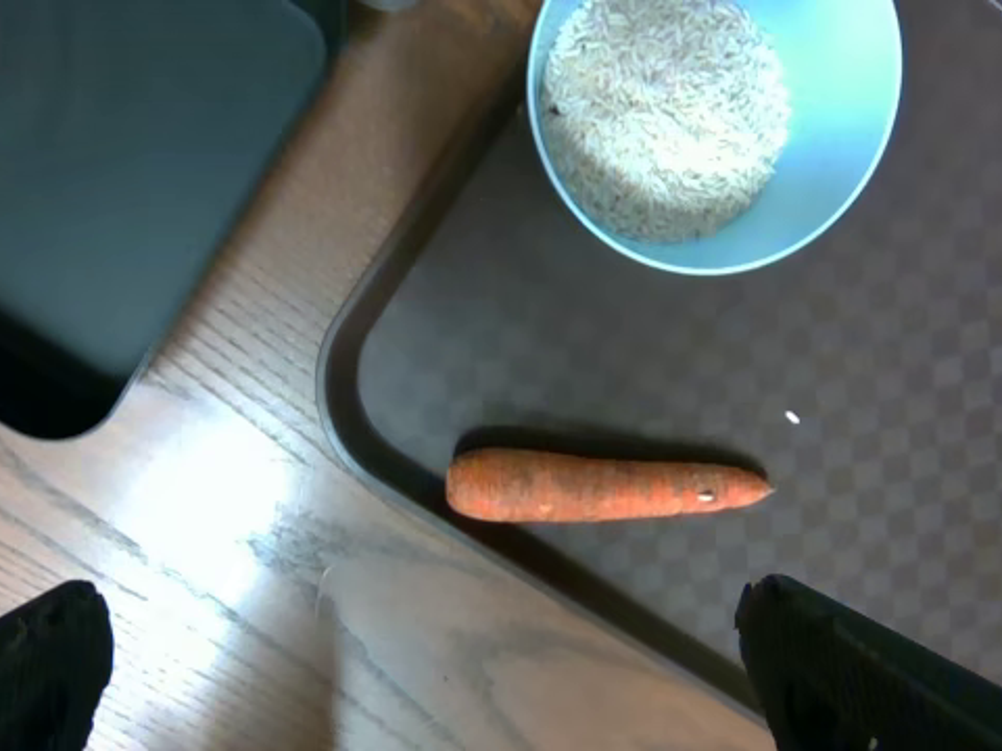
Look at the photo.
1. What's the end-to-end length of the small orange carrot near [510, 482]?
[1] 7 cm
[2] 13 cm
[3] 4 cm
2
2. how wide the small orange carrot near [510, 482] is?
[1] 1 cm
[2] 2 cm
2
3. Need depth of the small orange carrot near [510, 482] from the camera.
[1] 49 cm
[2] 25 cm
2
